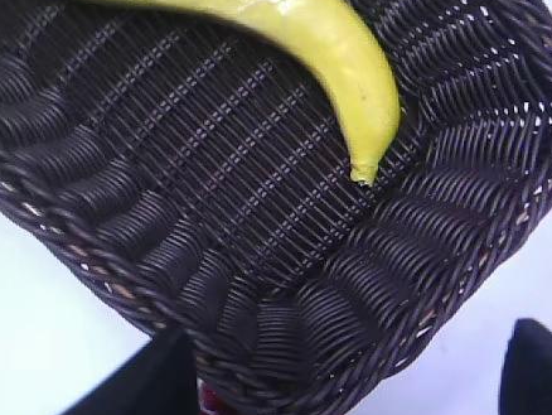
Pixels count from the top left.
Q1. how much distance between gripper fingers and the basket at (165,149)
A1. 8.5 in.

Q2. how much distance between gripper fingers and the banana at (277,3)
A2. 8.2 in.

